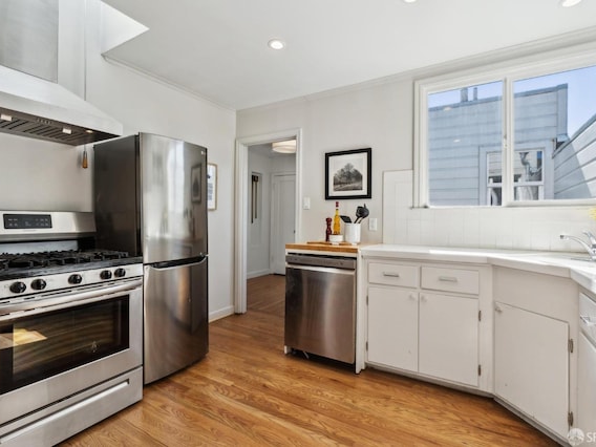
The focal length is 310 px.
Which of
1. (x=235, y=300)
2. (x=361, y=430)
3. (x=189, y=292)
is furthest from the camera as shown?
(x=235, y=300)

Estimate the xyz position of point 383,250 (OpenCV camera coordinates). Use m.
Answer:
(0.64, 0.20, 2.31)

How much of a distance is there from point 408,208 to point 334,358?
4.73 feet

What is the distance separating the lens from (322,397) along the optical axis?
2.05 meters

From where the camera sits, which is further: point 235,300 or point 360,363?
point 235,300

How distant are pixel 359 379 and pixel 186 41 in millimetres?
2827

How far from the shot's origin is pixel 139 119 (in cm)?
283

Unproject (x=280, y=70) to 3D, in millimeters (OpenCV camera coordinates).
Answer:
(-151, -1363, 2766)

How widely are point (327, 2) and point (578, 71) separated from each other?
191 cm

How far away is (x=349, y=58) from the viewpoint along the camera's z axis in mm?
2515

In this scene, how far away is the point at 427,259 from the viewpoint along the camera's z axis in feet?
7.08

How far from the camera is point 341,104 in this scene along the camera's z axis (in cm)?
316

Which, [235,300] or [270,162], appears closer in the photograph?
[235,300]

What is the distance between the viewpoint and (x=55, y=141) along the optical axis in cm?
226

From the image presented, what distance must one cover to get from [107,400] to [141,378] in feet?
0.76

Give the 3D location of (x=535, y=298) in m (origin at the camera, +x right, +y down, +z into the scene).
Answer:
(1.32, 0.42, 1.70)

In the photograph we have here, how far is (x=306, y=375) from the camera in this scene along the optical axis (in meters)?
2.36

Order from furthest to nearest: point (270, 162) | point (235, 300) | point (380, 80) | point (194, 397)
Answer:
point (270, 162), point (235, 300), point (380, 80), point (194, 397)

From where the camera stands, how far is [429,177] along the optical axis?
2746 millimetres

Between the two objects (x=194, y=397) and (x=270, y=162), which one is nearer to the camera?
(x=194, y=397)

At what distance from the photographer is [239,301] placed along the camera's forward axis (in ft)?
12.6

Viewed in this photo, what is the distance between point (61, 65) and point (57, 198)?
100 cm

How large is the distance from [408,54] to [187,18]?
1.65 meters
